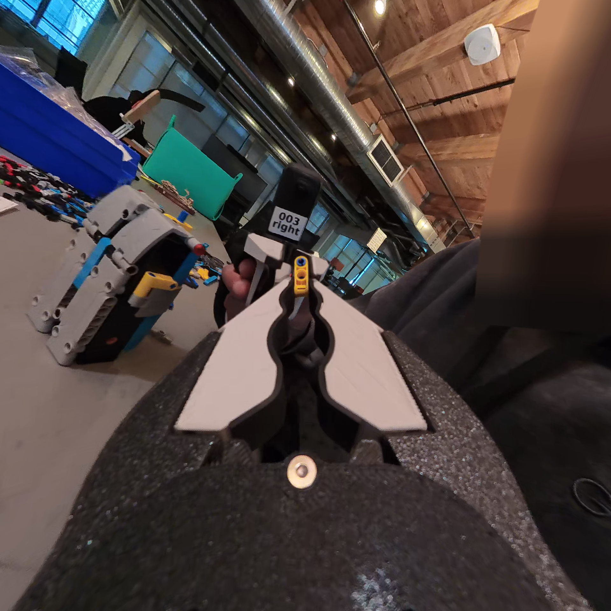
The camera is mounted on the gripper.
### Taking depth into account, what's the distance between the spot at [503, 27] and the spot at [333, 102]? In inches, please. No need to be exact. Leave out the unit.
75

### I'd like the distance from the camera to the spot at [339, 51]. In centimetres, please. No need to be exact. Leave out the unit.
346

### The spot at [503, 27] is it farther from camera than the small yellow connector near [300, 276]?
yes

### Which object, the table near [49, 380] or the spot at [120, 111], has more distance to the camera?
spot at [120, 111]

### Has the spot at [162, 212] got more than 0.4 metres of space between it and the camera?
no

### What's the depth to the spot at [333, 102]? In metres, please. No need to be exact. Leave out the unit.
3.33

